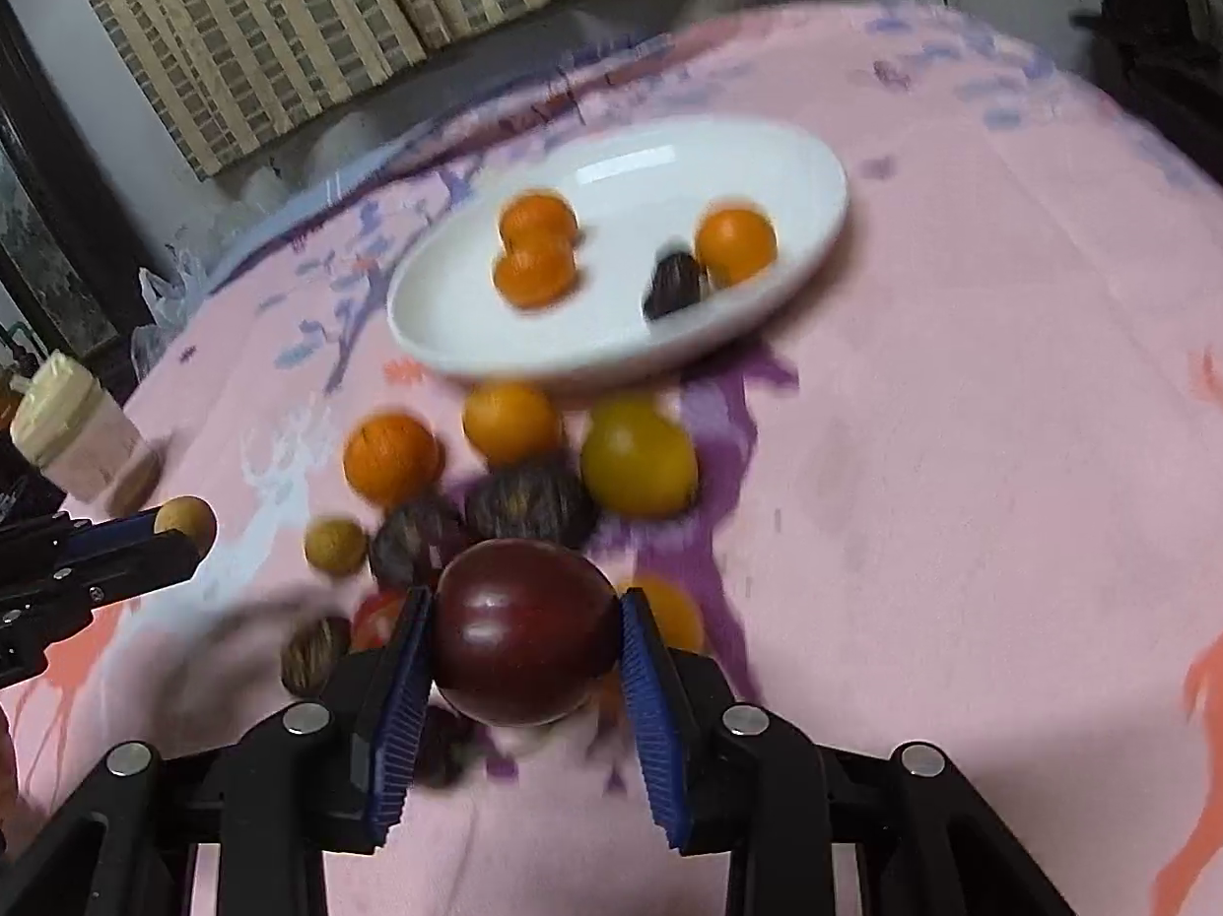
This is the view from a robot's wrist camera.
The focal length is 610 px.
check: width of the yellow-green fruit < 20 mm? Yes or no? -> no
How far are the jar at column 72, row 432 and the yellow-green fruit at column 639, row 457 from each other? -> approximately 382 mm
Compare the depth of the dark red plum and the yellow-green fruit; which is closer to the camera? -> the dark red plum
